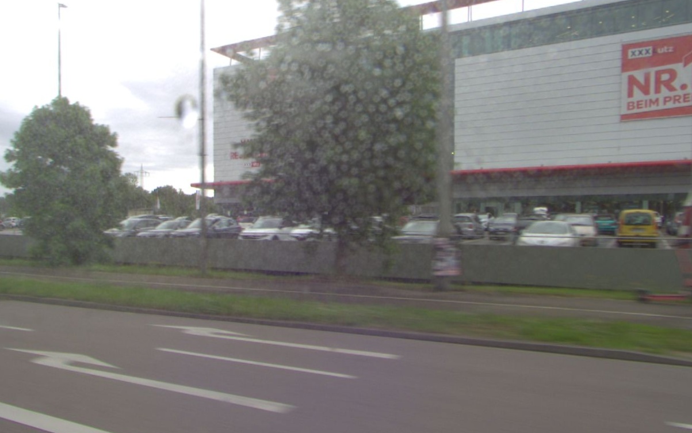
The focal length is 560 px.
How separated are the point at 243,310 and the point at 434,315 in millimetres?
3577

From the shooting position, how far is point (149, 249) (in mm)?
27577

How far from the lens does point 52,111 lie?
2131 centimetres

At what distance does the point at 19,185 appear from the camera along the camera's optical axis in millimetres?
20433

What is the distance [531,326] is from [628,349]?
137 centimetres

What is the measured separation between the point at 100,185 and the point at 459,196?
57.7 m

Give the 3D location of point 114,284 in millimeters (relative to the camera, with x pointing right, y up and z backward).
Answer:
(-5942, -1670, -13885)

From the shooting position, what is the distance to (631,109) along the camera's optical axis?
216 feet

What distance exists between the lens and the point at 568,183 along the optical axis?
68753mm

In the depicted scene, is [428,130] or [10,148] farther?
[10,148]

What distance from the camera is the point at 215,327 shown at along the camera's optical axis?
9.55 m

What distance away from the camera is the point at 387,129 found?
16425 millimetres

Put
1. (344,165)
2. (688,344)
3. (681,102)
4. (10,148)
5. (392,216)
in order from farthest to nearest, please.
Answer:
(681,102)
(10,148)
(392,216)
(344,165)
(688,344)

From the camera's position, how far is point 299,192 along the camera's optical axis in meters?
15.2

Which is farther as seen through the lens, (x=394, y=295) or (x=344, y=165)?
(x=344, y=165)

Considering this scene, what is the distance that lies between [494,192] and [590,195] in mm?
10518

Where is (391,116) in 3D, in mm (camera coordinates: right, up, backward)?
(1168, 2555, -15297)

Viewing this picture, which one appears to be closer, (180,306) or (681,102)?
(180,306)

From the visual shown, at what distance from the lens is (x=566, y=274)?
62.7ft

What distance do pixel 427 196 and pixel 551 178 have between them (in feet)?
192

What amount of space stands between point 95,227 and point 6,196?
3760 millimetres

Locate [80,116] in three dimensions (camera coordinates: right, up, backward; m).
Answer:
(-10.65, 3.90, -21.84)

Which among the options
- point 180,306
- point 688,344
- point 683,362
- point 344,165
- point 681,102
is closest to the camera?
point 683,362
